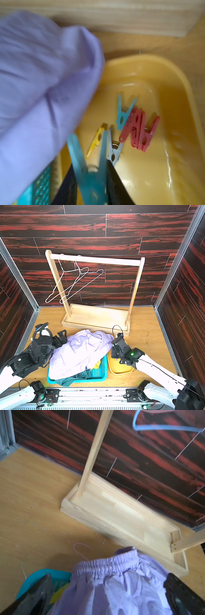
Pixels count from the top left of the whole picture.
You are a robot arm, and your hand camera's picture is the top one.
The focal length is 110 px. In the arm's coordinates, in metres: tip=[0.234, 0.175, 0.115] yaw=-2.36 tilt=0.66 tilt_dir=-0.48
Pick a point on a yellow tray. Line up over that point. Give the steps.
Yellow tray: pixel (170, 160)
Going straight down, the gripper lands at: (89, 166)
Gap right in the image ≈ 0.098 m
Gap up in the image ≈ -0.015 m, after correcting for the viewing angle (in raw pixels, the point is above the landing spot)
Image right, in the arm's axes = (cos(yaw), sin(yaw)) = (cos(-2.36), sin(-2.36)) = (-0.710, -0.704)
Image up, in the arm's axes = (-sin(yaw), cos(yaw)) = (0.704, -0.710)
Move = gap right * image right + gap up * image up = 0.098 * (-0.710, -0.704) + (-0.015) * (0.704, -0.710) = (-0.080, -0.058) m
New position = tip + move = (0.234, 0.175) + (-0.080, -0.058) = (0.154, 0.117) m
Length of the move = sqrt((-0.080)^2 + (-0.058)^2) = 0.099 m
Lined up before moving (within 0.02 m)? 0.099 >= 0.02, so no
